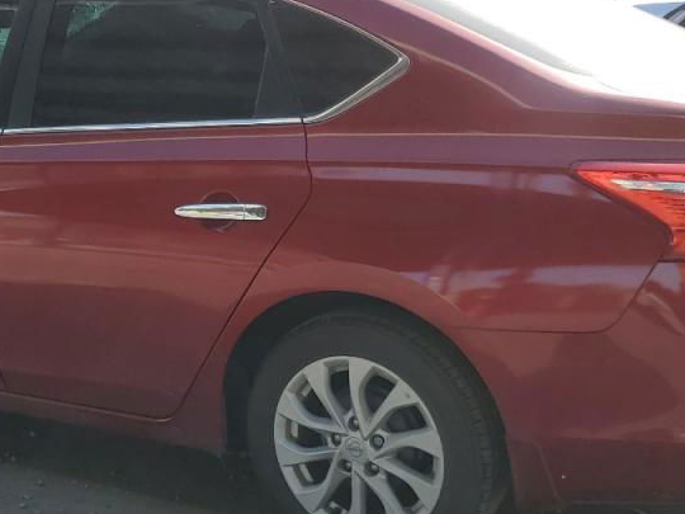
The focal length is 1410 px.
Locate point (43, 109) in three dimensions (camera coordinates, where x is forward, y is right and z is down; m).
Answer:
(4.39, -0.94, -0.46)

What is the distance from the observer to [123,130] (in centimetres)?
421

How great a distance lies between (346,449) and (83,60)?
148 centimetres

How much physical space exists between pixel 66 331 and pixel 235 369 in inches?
23.2

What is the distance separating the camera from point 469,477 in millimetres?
3729

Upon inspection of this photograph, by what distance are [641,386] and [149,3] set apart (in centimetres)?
186

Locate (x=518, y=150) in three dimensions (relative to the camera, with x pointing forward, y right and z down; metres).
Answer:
(3.60, 0.44, -0.27)

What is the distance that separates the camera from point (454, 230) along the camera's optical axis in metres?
3.65

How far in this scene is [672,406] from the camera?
3.50 m

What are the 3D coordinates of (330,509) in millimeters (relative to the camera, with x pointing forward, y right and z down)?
(4016, -35, 719)

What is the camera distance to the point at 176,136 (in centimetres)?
410

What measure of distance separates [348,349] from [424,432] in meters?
0.30

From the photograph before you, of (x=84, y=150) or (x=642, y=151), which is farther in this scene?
(x=84, y=150)

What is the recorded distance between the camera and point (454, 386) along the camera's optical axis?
371 cm

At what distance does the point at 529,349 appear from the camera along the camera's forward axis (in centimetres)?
358

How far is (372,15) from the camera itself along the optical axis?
3.92m

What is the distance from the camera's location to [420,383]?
3.74 metres

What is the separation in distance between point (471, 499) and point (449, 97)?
106 cm

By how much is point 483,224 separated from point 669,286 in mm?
479
